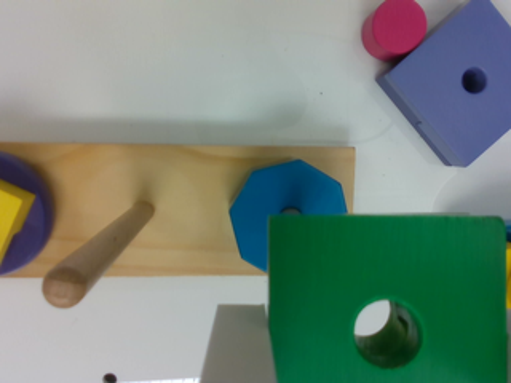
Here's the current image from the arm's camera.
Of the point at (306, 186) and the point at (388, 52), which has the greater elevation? point at (306, 186)
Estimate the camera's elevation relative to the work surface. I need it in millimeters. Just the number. 330
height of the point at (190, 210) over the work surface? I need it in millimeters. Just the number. 16
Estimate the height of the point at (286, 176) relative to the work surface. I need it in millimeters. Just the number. 45
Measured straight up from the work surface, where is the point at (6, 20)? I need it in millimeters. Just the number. 0
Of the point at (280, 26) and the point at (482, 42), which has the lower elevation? point at (280, 26)
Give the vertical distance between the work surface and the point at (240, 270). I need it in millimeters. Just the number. 16
